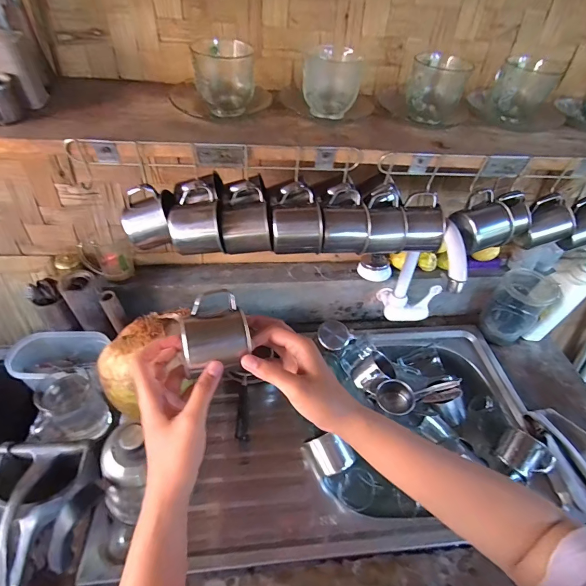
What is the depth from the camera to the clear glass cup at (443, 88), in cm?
48.5
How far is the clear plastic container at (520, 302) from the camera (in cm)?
74.5
